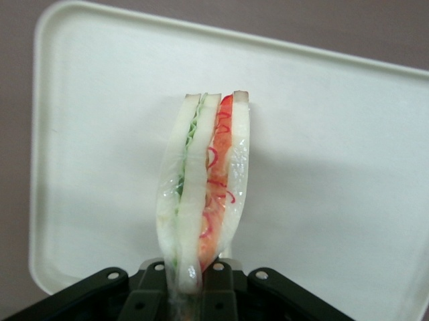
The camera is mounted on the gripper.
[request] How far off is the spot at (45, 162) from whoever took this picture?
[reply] Estimated at 9.1 inches.
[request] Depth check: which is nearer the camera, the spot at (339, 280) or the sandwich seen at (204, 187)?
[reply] That would be the sandwich seen at (204, 187).
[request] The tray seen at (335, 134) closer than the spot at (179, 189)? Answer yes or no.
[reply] no
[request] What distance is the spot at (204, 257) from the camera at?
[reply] The camera is 4.7 inches from the spot at (204, 257).
